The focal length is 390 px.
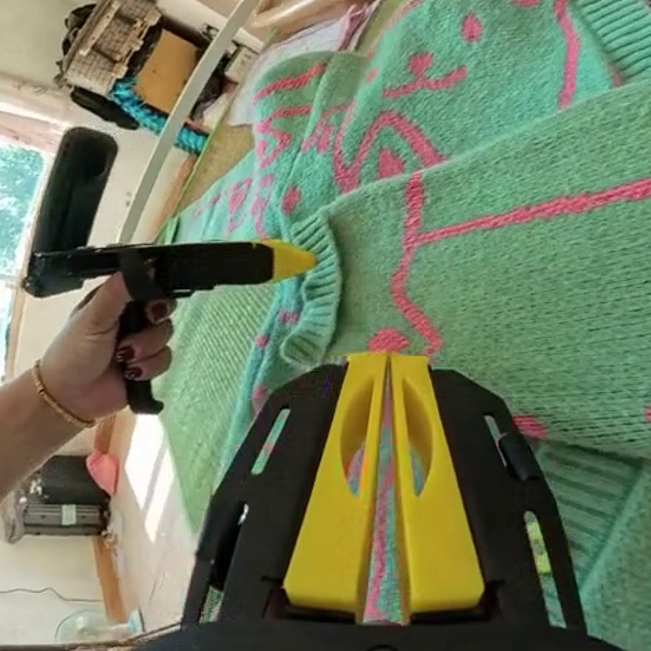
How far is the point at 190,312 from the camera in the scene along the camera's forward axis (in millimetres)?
641

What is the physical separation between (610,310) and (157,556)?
116.48 inches

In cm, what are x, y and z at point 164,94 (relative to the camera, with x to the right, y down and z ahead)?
(-102.6, -141.6, 210.7)

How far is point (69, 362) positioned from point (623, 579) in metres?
0.341

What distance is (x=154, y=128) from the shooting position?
242.6cm

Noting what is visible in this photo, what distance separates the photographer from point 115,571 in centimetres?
317.4

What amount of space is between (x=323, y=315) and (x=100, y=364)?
0.555ft

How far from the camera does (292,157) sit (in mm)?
392

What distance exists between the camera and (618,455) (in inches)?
5.41

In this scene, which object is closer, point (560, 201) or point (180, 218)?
point (560, 201)

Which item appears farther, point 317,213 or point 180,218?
point 180,218

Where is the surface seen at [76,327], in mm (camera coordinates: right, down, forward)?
(-165, -2, 233)

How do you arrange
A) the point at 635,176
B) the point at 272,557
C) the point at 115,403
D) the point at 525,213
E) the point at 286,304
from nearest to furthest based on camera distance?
the point at 272,557, the point at 635,176, the point at 525,213, the point at 115,403, the point at 286,304

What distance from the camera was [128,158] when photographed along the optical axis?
2.790 metres

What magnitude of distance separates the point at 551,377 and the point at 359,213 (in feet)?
0.616

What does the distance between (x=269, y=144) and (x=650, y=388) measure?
432 millimetres

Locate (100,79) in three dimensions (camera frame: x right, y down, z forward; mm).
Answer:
(-1324, -1408, 1820)

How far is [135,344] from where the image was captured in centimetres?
24.9

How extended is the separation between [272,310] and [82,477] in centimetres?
423.1

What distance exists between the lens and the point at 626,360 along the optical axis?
13.9 centimetres

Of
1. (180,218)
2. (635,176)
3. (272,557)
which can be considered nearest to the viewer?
(272,557)

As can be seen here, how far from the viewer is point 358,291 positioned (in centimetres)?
29.9

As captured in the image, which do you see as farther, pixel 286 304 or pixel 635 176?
pixel 286 304
